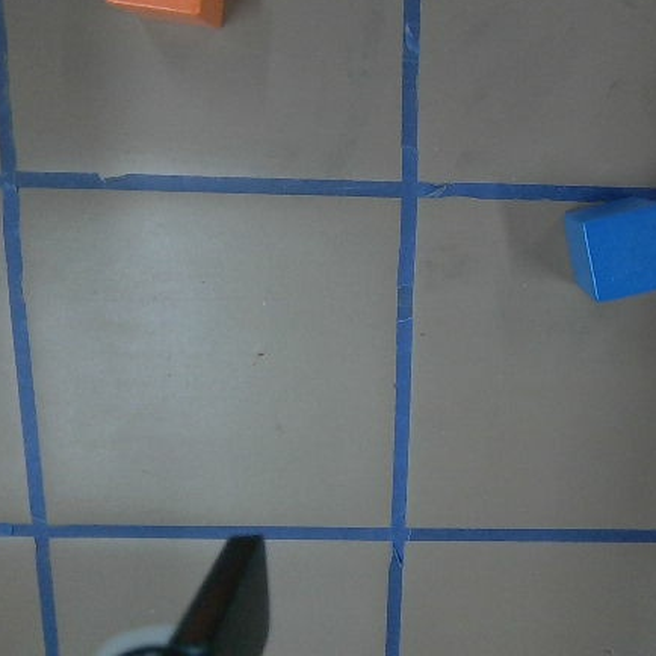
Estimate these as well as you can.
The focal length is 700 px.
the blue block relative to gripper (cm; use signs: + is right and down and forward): [+9.9, -6.0, +24.7]
